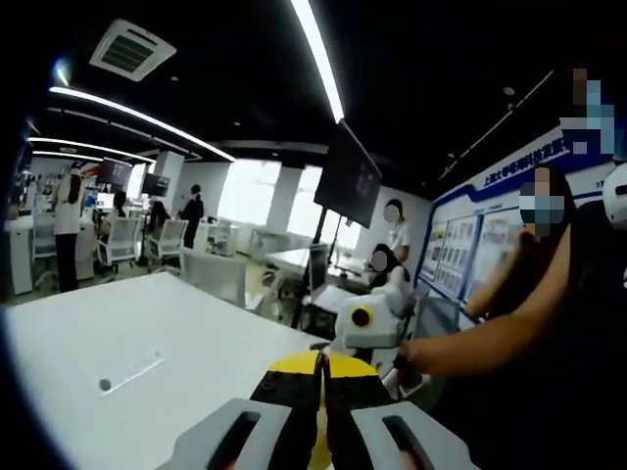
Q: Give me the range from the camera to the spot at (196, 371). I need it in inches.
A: 16.2 inches.
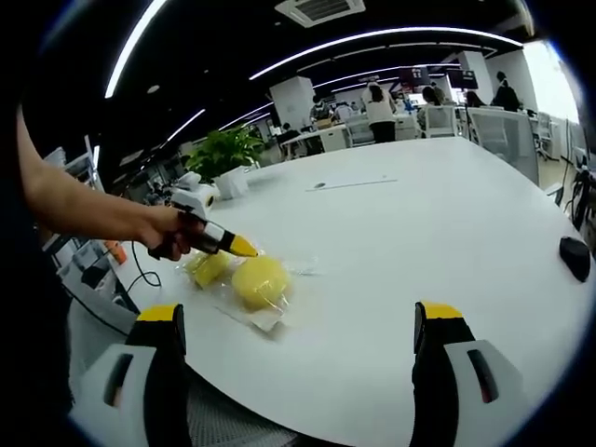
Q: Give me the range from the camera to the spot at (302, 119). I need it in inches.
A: 192.8 inches.
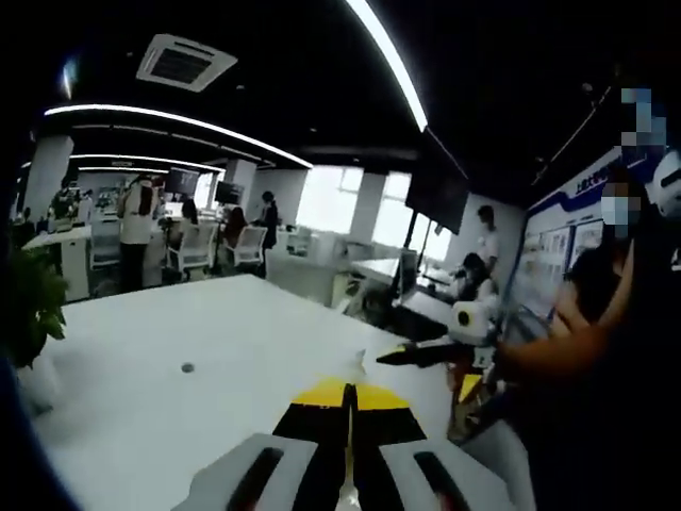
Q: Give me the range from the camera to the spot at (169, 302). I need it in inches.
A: 25.5 inches.
